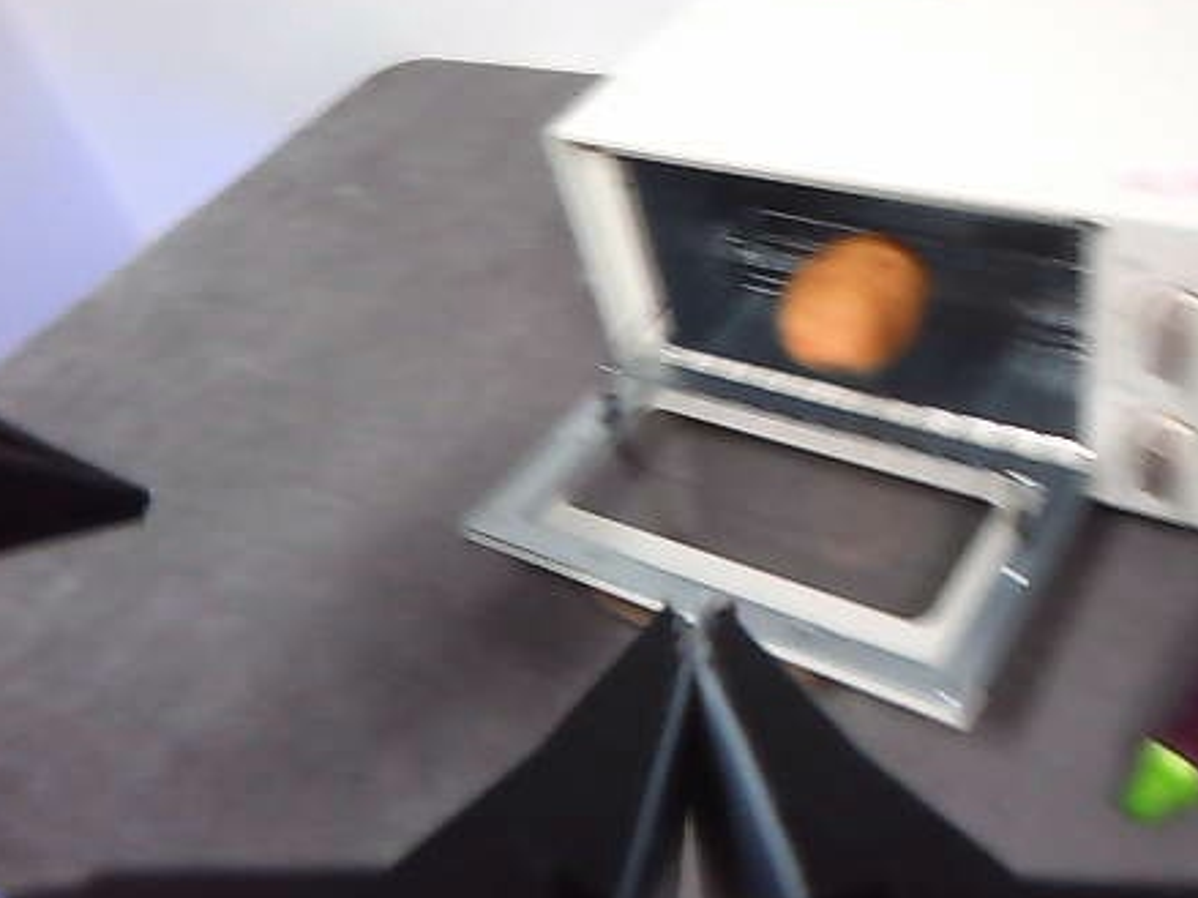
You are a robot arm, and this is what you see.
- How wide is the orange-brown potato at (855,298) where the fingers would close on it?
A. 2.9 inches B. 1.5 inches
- A.
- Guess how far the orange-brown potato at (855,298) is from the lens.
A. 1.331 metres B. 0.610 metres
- B.
